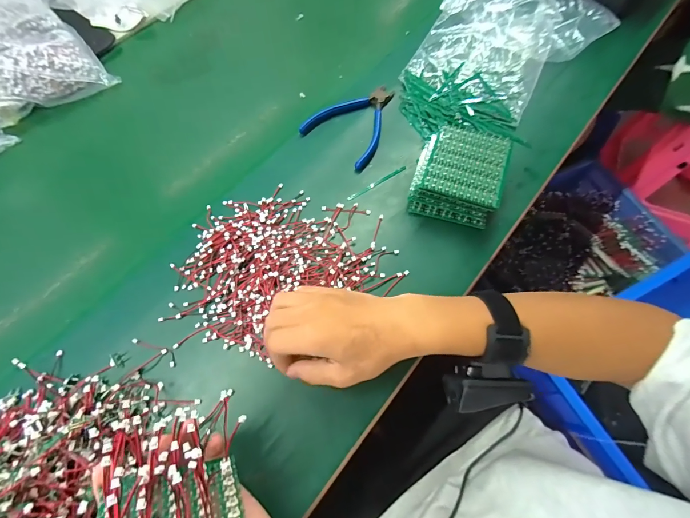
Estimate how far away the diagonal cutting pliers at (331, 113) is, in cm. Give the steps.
Opposite edges: (299, 134), (394, 93)
Physical size across the line of sight ≈ 13.9 cm
Apparent size = √((394 - 299)² + (134 - 93)²) = 103 px
Focal length ≈ 330 px
Distance = focal length × physical size / apparent size = 330 × 13.9 / 103 = 44.5 cm
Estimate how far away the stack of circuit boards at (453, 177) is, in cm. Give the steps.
Opposite edges: (467, 127), (447, 221)
Physical size across the line of sight ≈ 10.9 cm
Apparent size = √((467 - 447)² + (221 - 127)²) = 96 px
Distance = focal length × physical size / apparent size = 330 × 10.9 / 96 = 37.5 cm
